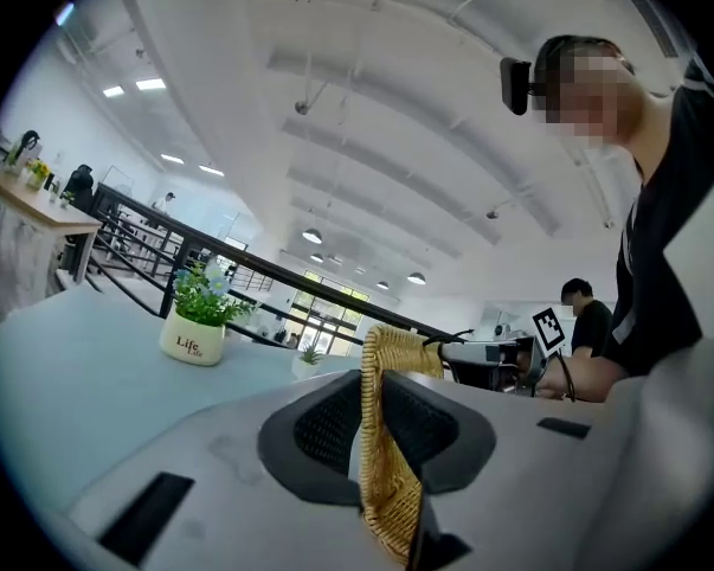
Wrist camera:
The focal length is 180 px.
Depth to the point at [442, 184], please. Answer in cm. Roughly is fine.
292 cm or so.
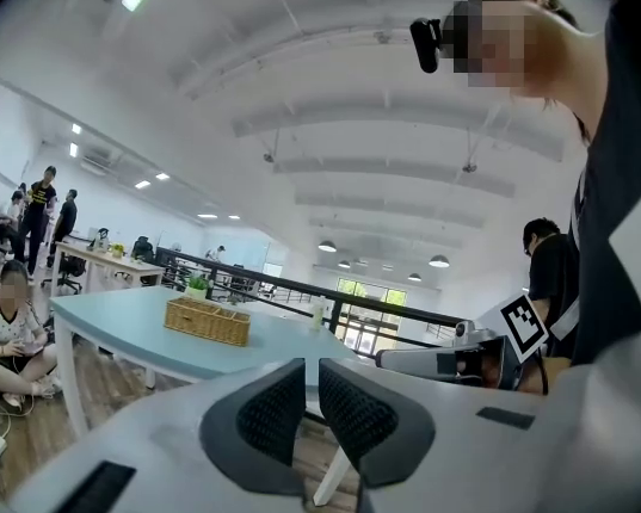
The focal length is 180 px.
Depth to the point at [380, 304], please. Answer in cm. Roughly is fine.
121 cm or so.
